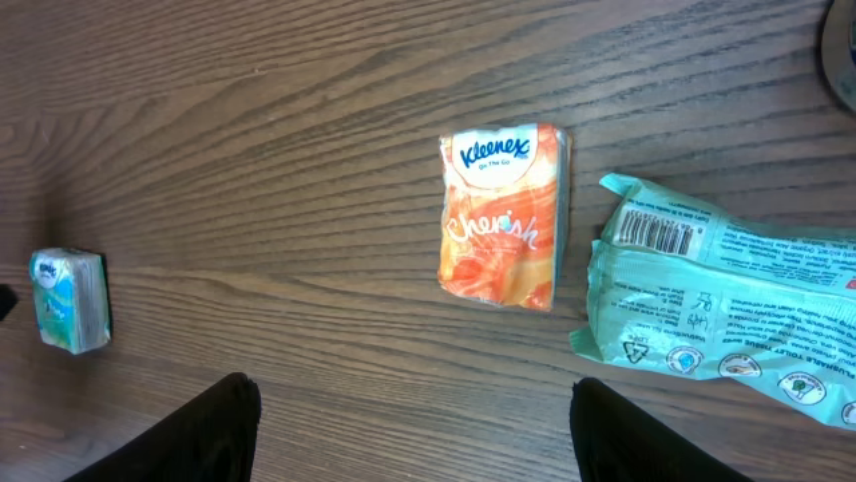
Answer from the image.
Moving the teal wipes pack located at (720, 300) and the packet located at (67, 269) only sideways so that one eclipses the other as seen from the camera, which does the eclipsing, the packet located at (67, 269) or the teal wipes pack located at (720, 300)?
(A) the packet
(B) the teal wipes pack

B

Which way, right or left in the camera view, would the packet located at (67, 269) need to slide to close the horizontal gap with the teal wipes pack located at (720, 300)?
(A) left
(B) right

B

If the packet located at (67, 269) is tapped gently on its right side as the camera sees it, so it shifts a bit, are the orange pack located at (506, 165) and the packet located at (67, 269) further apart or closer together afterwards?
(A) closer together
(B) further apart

B

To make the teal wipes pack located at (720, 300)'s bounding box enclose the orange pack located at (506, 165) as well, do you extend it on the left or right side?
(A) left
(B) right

A

